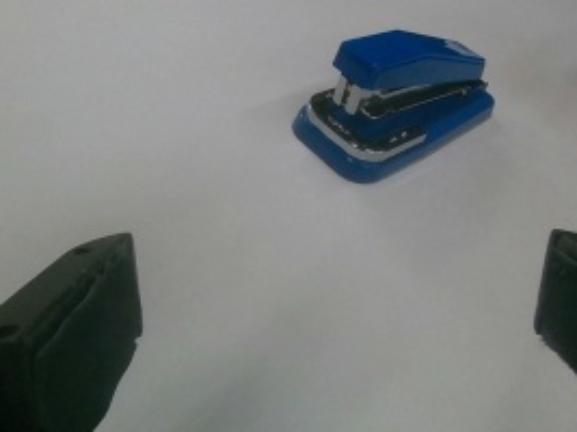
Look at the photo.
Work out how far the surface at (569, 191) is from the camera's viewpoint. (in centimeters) 26 centimeters.
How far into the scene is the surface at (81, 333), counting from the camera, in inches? 3 inches.
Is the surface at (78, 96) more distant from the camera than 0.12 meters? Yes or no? Yes.
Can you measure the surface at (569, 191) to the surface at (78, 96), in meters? 0.27 meters.
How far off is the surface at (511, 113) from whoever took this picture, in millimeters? 311 millimeters.
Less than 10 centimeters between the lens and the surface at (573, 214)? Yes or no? No.
